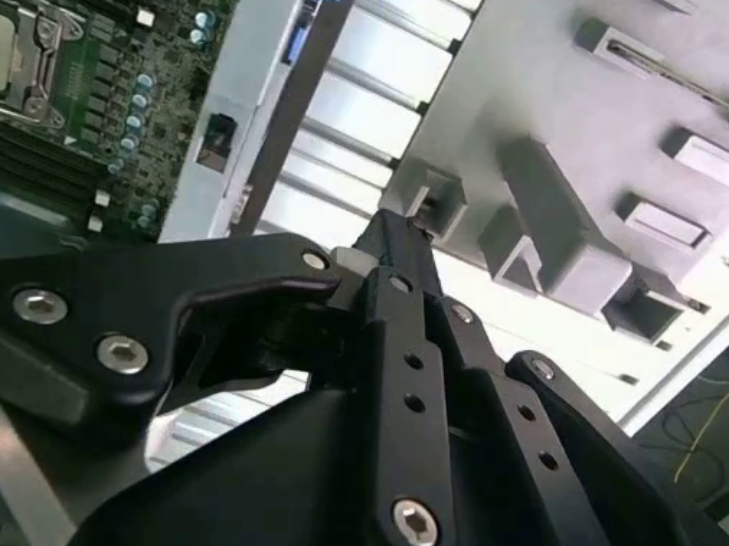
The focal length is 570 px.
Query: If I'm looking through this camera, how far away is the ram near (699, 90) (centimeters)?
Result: 32.8 centimeters
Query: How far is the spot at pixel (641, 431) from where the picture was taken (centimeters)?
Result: 162.0 centimeters
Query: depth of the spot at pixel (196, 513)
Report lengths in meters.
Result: 0.060 meters
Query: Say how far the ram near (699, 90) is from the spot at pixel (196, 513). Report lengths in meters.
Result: 0.364 meters
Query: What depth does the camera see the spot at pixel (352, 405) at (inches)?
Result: 3.4 inches
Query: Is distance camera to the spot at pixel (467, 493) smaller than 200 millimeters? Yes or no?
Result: yes
